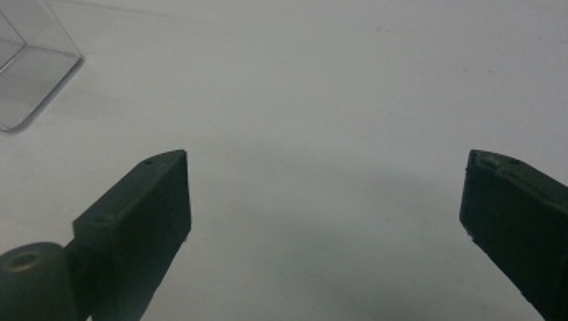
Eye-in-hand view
camera to pixel (307,265) distance pls
Report lengths in m. Answer in JSON.
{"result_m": 0.136}

Tell me how far into the scene pixel (461,310) sits, measured from the camera. Report lengths in m. Answer in JSON.
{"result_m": 0.123}

Would you say pixel (223,122) or pixel (470,251) is farther from the camera? Answer in JSON.
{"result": "pixel (223,122)"}

What's the distance to pixel (256,204) from the camera position in m? Answer in JSON.
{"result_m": 0.151}

Tell me the distance from the viewpoint to pixel (140,244). Report lengths in m. Answer in JSON.
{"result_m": 0.073}

What's the distance between pixel (256,204) and pixel (140,244) in m? Answer in JSON.
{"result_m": 0.080}

How far does pixel (307,265) sit from pixel (461,310) in m? Answer in JSON.
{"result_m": 0.055}

Camera distance of pixel (456,153) in m? Answer in JSON.
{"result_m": 0.158}

